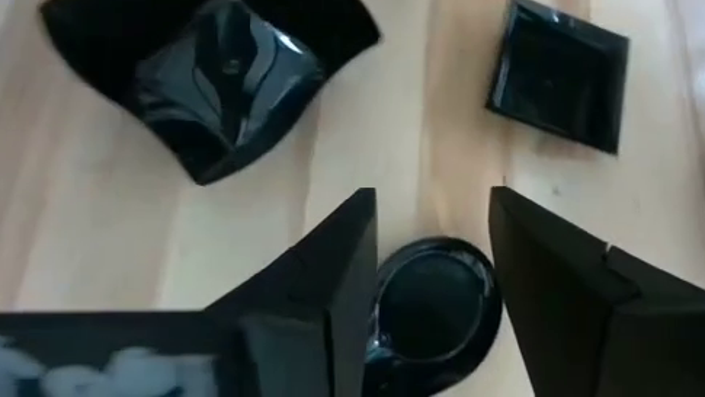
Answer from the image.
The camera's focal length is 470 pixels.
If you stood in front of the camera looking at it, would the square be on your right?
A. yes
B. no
B
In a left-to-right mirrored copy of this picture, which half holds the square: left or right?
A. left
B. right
A
